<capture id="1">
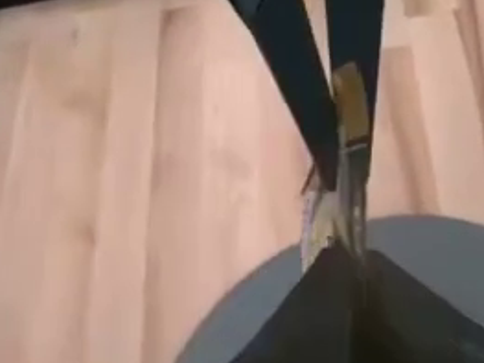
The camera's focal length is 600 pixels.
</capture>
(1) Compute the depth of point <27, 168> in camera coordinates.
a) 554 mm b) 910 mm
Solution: a)
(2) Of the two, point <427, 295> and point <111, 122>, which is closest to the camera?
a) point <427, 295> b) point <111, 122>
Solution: a)
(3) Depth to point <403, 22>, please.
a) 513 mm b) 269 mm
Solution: a)
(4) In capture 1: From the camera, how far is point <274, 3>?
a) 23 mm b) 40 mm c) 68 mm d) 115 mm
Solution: d)
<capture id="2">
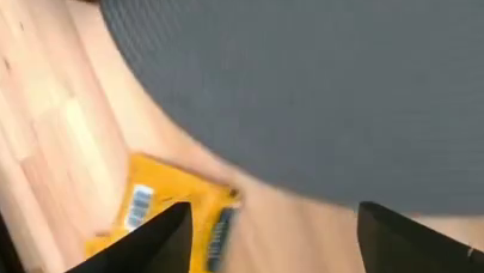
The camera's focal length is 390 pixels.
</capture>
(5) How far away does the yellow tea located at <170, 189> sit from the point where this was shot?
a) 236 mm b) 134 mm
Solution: a)
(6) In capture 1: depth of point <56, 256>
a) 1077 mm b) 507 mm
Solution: b)
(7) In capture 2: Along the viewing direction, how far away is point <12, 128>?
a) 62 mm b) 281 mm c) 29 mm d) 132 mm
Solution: b)
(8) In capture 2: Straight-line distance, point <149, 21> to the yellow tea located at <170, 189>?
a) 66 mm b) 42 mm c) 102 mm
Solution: c)
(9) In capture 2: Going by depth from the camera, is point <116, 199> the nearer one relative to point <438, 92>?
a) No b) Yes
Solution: a)
